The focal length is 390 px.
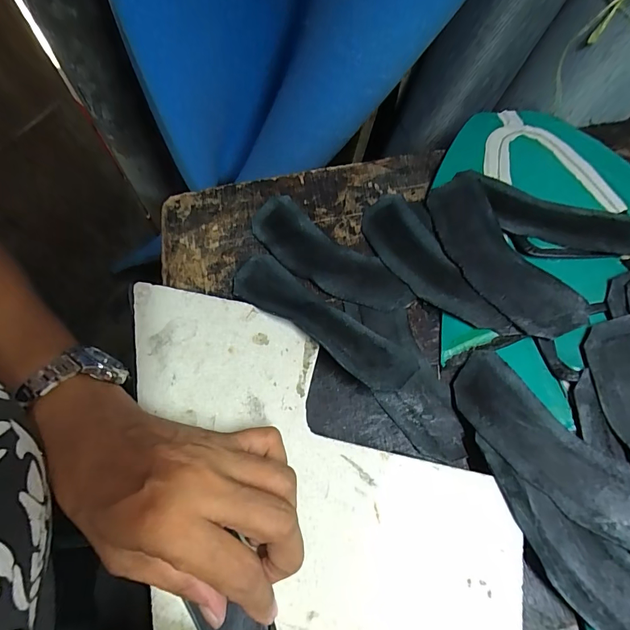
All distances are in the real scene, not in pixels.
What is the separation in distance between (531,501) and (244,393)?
18.0 cm

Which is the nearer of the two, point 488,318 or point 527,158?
point 488,318

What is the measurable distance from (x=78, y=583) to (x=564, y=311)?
1.167 ft

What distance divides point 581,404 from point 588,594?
10.3 cm

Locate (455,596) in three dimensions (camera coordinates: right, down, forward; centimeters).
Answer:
(7.3, 14.7, 20.2)

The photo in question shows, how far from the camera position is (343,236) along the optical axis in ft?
1.086

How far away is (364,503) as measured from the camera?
0.222m

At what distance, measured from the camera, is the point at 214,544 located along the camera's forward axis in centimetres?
16.7

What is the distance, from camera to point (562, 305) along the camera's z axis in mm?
269

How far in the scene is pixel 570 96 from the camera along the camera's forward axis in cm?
37.2

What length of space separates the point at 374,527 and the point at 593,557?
12.0 cm

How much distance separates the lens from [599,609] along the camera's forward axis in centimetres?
20.5

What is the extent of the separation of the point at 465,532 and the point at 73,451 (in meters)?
0.210

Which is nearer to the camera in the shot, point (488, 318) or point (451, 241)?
point (488, 318)

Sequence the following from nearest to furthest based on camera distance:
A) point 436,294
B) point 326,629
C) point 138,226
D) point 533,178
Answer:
point 326,629
point 436,294
point 533,178
point 138,226

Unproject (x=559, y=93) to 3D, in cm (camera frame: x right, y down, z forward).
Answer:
(23.7, -21.4, 37.5)

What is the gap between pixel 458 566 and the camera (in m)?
0.208

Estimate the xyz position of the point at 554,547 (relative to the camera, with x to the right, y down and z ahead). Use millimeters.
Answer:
(131, 128, 213)

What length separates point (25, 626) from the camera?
15.8 cm

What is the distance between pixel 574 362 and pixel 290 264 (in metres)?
0.214

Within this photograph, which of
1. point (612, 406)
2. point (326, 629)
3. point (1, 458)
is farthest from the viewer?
point (612, 406)

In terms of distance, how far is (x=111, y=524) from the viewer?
6.68 inches

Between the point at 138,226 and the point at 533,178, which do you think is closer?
the point at 533,178
